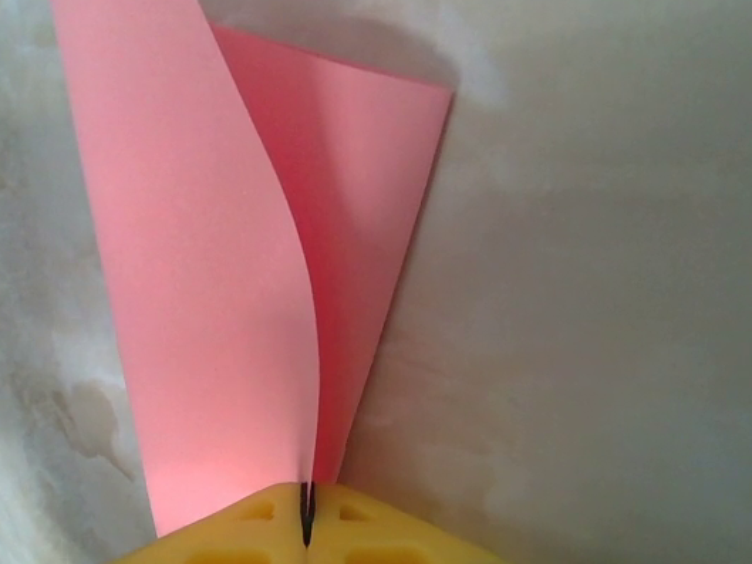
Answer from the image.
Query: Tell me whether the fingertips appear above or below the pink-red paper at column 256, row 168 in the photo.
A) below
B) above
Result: A)
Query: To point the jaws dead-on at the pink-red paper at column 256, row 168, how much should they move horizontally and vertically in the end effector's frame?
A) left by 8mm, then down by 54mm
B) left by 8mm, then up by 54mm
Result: B)
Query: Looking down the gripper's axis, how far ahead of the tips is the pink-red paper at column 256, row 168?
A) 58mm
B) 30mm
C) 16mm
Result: C)
